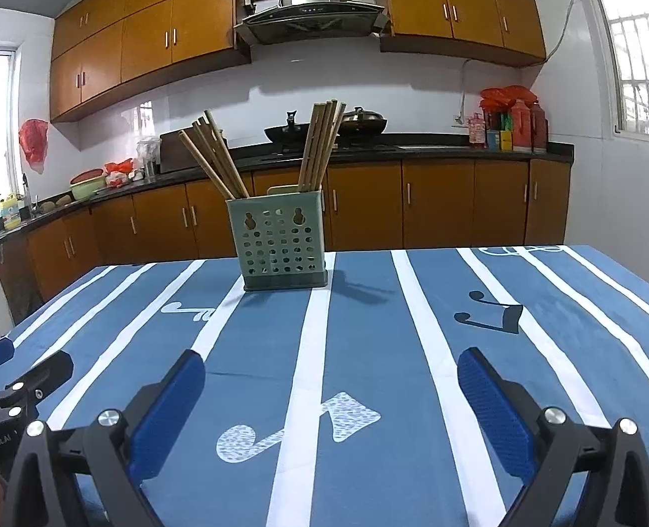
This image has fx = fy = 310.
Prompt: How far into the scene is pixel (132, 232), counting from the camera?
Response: 1.584m

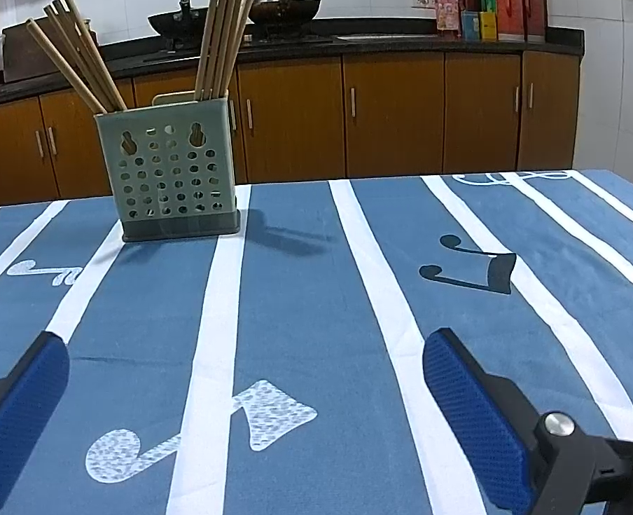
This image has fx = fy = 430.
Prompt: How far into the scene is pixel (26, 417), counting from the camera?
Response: 0.075m

